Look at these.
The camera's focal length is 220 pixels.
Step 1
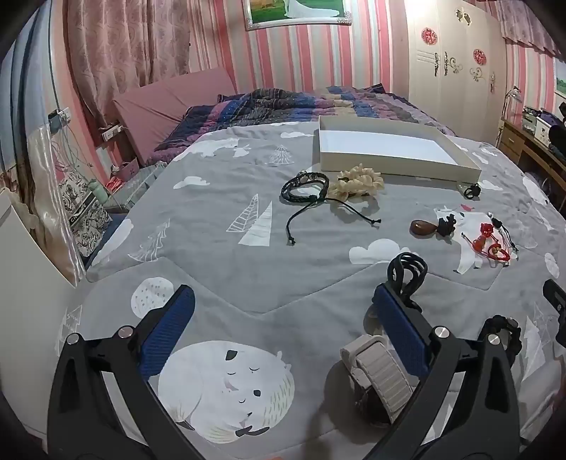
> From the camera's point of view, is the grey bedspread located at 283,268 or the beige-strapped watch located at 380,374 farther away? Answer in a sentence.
In terms of distance to the camera, between the beige-strapped watch located at 380,374 and the grey bedspread located at 283,268 the larger belongs to the grey bedspread.
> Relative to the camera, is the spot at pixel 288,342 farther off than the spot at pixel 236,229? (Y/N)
N
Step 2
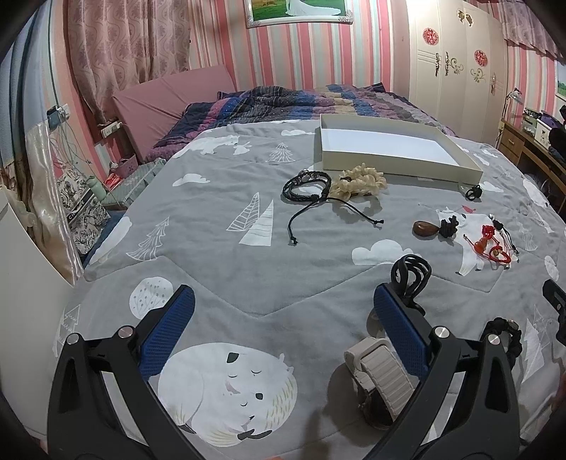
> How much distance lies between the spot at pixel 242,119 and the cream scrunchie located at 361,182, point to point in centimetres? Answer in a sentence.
The cream scrunchie located at 361,182 lies at a distance from the spot at pixel 242,119 of about 138.8 cm.
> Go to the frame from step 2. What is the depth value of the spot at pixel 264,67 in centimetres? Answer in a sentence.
The range from the camera to the spot at pixel 264,67 is 234.4 cm.
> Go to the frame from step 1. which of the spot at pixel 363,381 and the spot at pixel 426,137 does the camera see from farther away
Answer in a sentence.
Of the spot at pixel 363,381 and the spot at pixel 426,137, the more remote from the camera is the spot at pixel 426,137.
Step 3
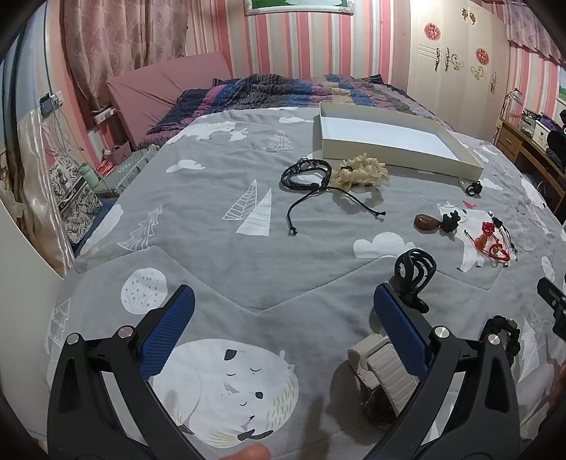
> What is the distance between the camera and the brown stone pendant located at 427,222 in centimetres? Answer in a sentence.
The image puts the brown stone pendant located at 427,222 at a depth of 21.8 cm.
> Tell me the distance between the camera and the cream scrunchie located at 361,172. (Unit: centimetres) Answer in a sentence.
Along the camera's viewing axis, the cream scrunchie located at 361,172 is 24.2 cm out.
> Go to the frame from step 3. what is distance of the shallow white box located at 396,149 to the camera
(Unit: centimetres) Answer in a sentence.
The shallow white box located at 396,149 has a depth from the camera of 29.4 cm.
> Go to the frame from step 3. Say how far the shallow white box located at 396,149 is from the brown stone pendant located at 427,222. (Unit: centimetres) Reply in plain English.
Straight-line distance, the shallow white box located at 396,149 to the brown stone pendant located at 427,222: 13.8 cm.
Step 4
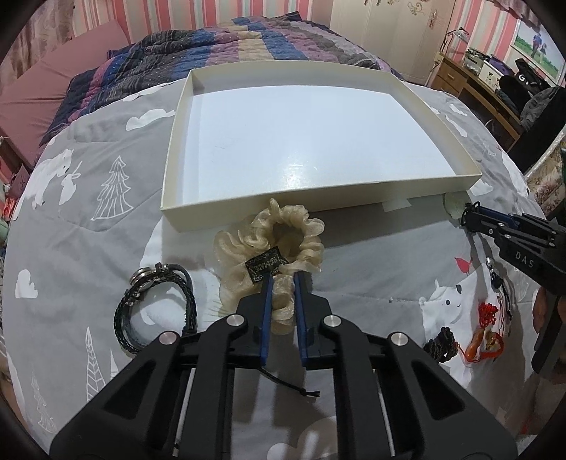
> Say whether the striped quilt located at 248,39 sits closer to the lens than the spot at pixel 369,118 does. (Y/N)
N
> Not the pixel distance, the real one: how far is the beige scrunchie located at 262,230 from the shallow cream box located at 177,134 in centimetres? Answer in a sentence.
Measured in 3D, the distance from the beige scrunchie located at 262,230 to the shallow cream box located at 177,134 is 12.7 cm.
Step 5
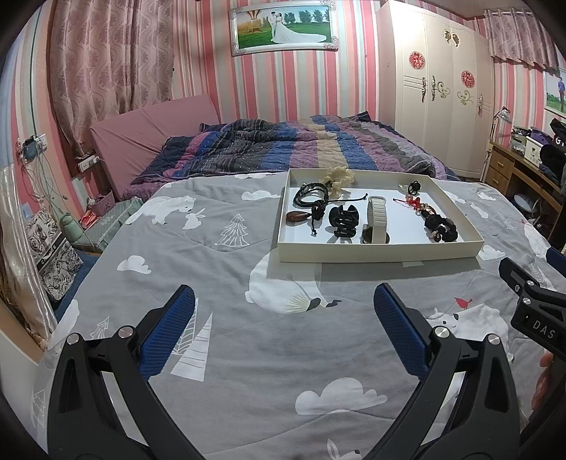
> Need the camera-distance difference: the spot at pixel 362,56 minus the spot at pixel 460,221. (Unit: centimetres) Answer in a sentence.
The distance from the camera to the spot at pixel 362,56 exceeds that to the spot at pixel 460,221 by 170.4 cm.
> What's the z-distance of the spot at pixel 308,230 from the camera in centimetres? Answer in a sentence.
The spot at pixel 308,230 appears at a camera distance of 33.3 cm.
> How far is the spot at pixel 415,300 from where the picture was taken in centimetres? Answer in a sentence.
The range from the camera to the spot at pixel 415,300 is 21.4 cm.
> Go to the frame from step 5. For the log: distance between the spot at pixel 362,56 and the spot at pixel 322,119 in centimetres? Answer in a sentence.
From the spot at pixel 362,56 to the spot at pixel 322,119 it is 108.5 cm.
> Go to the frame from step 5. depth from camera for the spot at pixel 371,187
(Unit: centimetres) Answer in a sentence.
In camera coordinates, the spot at pixel 371,187 has a depth of 43.7 cm.
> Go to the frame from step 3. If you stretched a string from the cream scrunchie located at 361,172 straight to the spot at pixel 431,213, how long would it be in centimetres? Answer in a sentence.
Measured in 3D, the distance from the cream scrunchie located at 361,172 to the spot at pixel 431,213 is 11.1 cm.
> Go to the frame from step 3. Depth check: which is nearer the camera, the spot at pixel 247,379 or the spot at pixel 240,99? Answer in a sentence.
The spot at pixel 247,379 and the spot at pixel 240,99 differ in depth, and the closer of them is the spot at pixel 247,379.
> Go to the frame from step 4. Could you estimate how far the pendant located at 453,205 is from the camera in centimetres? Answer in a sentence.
The z-distance from the camera to the pendant located at 453,205 is 18.7 cm.
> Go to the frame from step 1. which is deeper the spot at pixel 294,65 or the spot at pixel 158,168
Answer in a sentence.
Between the spot at pixel 294,65 and the spot at pixel 158,168, the greater distance from the camera belongs to the spot at pixel 294,65.
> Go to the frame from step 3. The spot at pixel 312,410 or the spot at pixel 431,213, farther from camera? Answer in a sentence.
Of the spot at pixel 312,410 and the spot at pixel 431,213, the more distant from the viewpoint is the spot at pixel 431,213.
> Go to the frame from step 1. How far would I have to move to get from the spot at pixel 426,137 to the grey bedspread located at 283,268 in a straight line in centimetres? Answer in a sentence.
distance from the spot at pixel 426,137 to the grey bedspread located at 283,268 is roughly 52.2 cm
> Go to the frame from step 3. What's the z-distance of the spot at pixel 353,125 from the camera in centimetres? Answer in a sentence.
Seen from the camera, the spot at pixel 353,125 lies at a depth of 43.2 cm.
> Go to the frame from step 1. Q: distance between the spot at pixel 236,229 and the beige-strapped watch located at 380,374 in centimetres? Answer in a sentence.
Measured in 3D, the distance from the spot at pixel 236,229 to the beige-strapped watch located at 380,374 is 22.0 cm.
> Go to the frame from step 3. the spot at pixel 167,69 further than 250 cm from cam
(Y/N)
N
